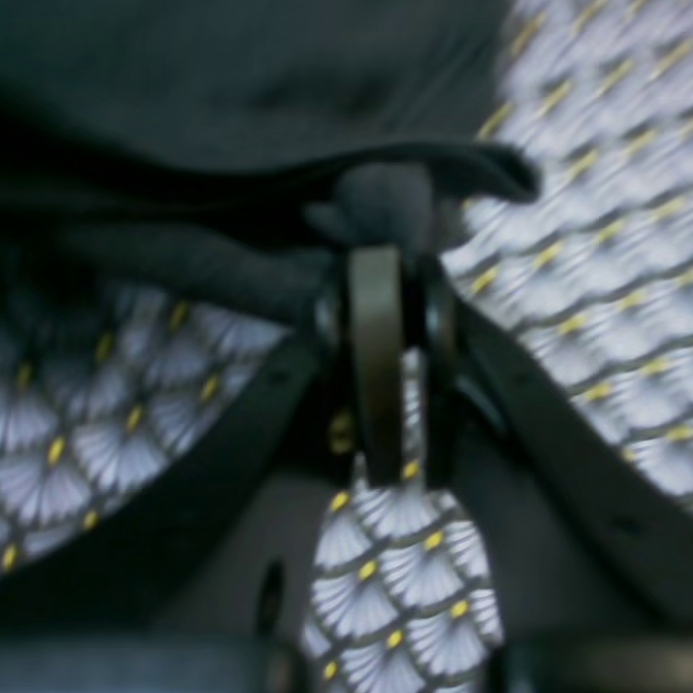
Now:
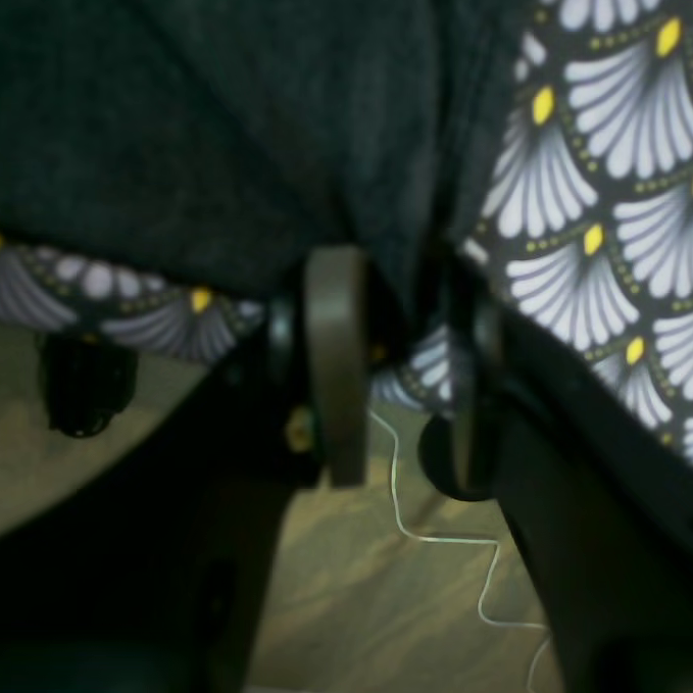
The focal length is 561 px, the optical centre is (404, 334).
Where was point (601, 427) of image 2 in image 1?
on the gripper
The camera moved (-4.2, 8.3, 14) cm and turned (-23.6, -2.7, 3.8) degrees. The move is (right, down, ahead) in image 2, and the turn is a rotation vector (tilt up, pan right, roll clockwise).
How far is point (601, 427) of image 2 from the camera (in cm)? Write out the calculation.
Same point in image 1: it moves with the camera, so can't triangulate
Estimated depth ≈ 7.2 cm
